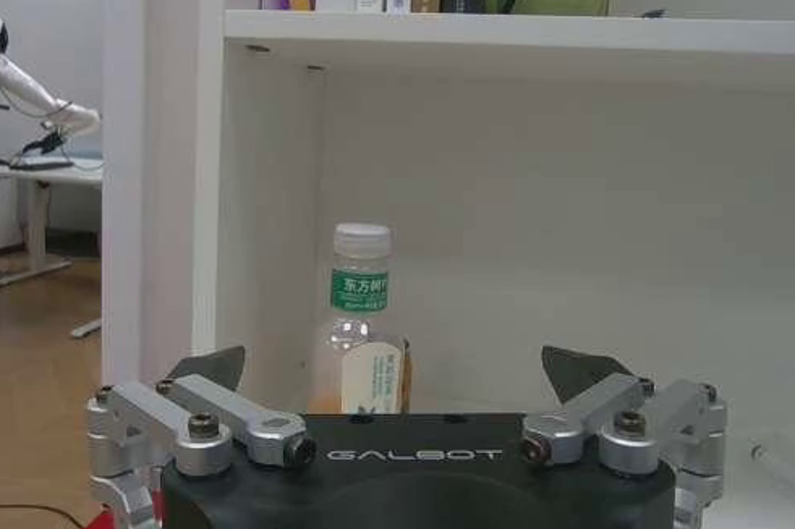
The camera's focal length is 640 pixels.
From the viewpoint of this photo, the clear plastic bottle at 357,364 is seventeen inches away.
